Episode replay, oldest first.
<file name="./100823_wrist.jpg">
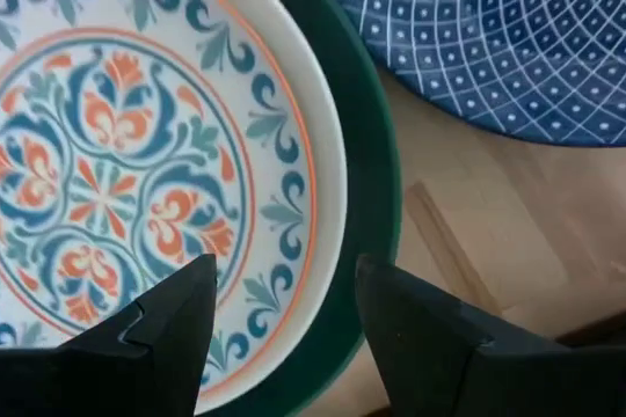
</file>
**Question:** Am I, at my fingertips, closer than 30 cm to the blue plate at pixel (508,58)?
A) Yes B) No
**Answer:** A)

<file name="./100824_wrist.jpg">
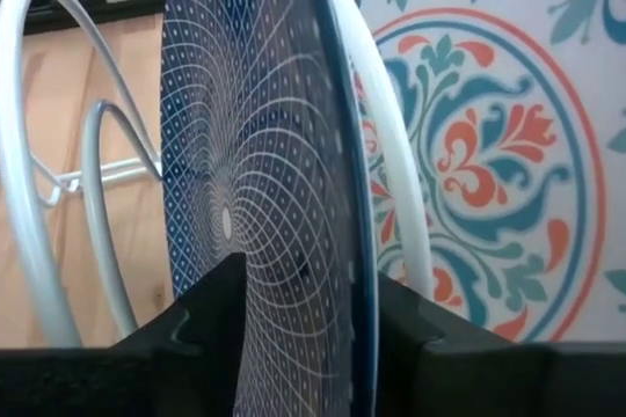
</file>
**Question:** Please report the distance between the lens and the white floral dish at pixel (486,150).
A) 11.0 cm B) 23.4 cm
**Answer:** A)

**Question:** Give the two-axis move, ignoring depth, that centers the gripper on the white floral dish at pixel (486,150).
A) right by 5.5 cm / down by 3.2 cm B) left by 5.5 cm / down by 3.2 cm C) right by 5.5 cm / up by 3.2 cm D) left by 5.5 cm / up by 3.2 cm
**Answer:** C)

